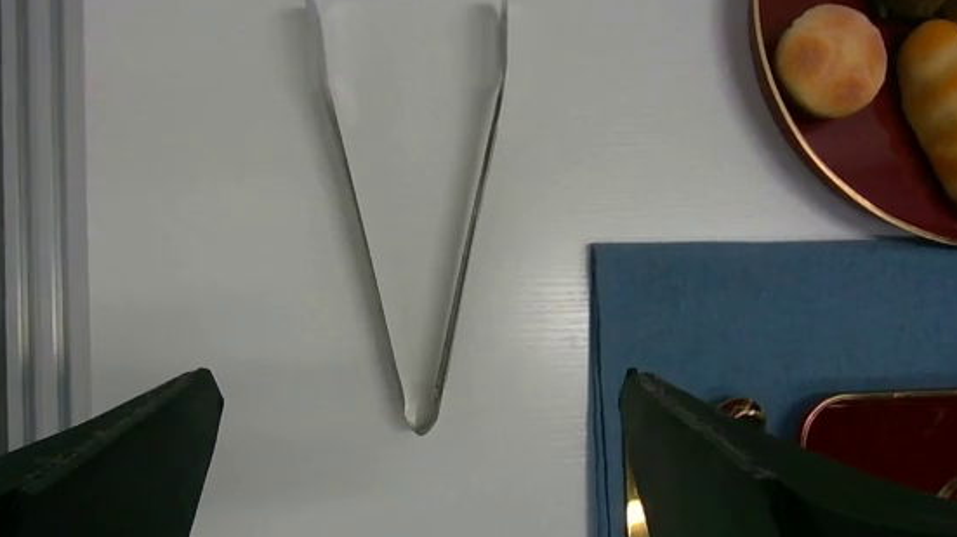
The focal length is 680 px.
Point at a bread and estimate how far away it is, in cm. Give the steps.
Location: (831, 56)
Edge pixels: (793, 22), (871, 100)
Apparent size = √((871 − 793)² + (100 − 22)²) = 110 px
Physical size ≈ 6.6 cm
Depth = focal length × physical size ÷ apparent size = 680 × 6.6 ÷ 110 = 40.8 cm
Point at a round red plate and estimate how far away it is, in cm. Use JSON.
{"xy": [865, 153], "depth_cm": 42.9}
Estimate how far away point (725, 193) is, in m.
0.429
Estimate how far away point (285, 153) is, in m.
0.419
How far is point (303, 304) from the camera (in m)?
0.417
